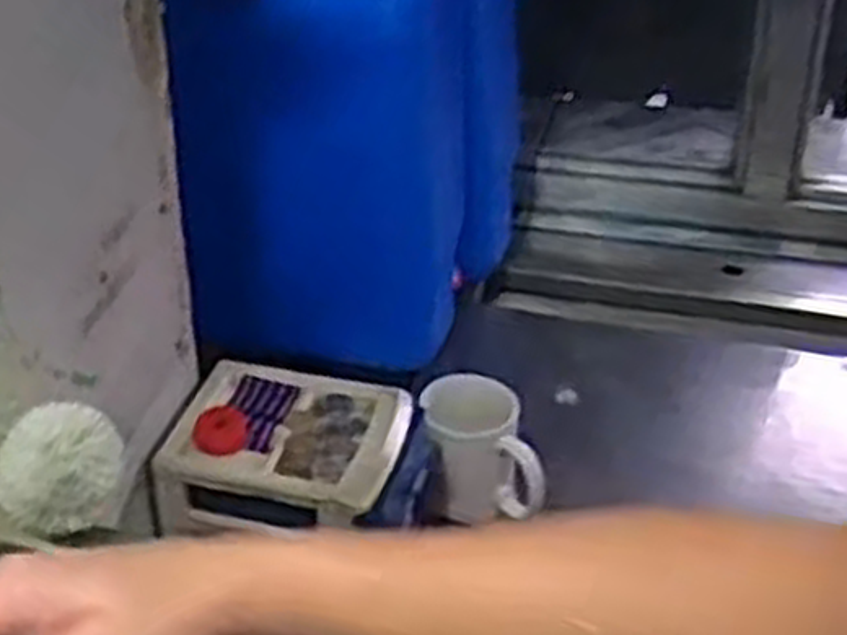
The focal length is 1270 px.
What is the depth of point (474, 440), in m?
1.00
